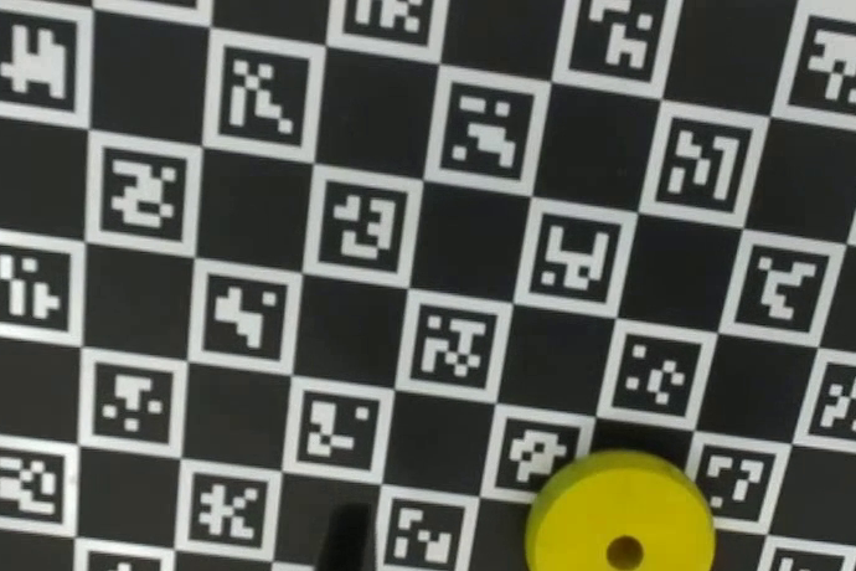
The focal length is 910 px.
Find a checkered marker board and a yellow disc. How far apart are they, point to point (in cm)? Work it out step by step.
Checkered marker board: pixel (180, 251), depth ≈ 16.7 cm
Yellow disc: pixel (622, 518), depth ≈ 17.4 cm
Difference in the image plane ≈ 9.6 cm
Depth difference = 17.4 − 16.7 = 0.7 cm
Distance = √(difference in the image plane² + depth difference²) = √(9.6² + 0.7²) = 9.6 cm
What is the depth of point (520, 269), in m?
0.170
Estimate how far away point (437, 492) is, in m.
0.182
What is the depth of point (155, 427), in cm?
17.7
